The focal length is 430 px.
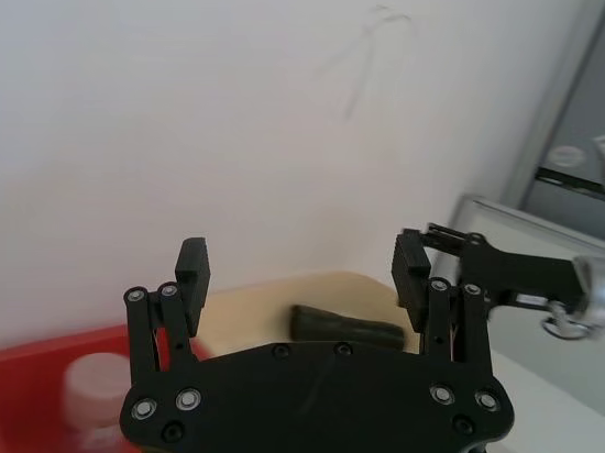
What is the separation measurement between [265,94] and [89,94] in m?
0.171

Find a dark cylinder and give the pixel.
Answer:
(343, 329)

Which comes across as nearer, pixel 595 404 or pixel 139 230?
pixel 139 230

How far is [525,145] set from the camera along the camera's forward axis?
1.060 metres

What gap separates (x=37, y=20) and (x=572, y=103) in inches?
44.01

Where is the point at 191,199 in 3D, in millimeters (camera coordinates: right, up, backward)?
(-107, 26, -416)

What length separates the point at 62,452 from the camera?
1.148 feet

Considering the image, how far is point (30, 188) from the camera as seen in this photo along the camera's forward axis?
303 mm

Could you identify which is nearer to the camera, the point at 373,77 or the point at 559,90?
the point at 373,77

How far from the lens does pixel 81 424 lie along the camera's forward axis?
325mm

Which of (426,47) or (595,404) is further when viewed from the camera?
(595,404)

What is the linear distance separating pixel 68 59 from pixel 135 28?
0.189 ft

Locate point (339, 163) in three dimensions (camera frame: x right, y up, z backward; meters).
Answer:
(0.047, 0.082, -0.562)

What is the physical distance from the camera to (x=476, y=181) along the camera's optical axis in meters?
0.932

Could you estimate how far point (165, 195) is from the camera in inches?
15.40

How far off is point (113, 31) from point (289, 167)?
23.9 cm

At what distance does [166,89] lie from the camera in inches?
14.09

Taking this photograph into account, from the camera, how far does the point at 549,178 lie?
1080 millimetres
